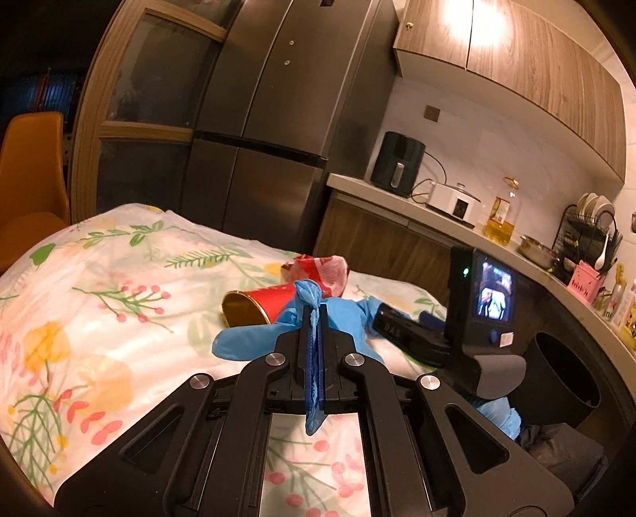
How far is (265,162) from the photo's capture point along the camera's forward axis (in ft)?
2.769

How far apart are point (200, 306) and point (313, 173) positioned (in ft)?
2.117

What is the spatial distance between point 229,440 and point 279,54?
106.3 centimetres

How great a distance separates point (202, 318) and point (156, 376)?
0.300 feet

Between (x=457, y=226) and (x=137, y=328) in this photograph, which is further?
(x=457, y=226)

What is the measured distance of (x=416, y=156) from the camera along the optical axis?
105.4cm

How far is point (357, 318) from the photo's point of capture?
0.139 metres

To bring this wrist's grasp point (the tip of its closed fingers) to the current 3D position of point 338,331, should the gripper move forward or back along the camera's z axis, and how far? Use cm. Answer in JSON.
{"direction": "back", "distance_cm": 2.7}

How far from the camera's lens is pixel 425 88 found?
108.2 centimetres

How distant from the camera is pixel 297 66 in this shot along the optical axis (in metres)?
0.696

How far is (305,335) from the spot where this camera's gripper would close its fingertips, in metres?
0.033

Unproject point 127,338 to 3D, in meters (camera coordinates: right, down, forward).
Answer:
(-0.172, 0.078, 0.163)

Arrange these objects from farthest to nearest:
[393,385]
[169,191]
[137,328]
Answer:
[169,191]
[137,328]
[393,385]

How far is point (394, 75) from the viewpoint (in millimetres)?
1077

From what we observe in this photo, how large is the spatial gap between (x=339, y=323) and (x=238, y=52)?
1.199m

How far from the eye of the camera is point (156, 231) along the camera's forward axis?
36.3cm

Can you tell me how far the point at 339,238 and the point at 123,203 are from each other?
39.65 inches

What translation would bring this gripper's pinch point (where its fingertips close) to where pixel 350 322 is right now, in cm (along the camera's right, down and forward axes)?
(2.0, 0.4, 0.0)

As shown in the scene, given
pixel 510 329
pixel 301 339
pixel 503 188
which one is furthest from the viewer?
pixel 503 188

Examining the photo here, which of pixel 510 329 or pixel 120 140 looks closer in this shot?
pixel 510 329

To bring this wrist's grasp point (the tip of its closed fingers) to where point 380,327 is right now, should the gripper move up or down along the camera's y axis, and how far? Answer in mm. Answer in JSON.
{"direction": "down", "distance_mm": 34}

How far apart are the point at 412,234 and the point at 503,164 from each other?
2.858ft

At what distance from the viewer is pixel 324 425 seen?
0.539ft

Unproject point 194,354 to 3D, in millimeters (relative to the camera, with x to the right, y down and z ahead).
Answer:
(-110, 92, 188)

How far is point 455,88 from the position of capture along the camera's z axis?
0.939 m

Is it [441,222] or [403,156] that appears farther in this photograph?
[403,156]

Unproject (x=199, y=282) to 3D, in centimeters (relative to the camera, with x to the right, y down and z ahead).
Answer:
(-14.8, 3.7, 28.3)
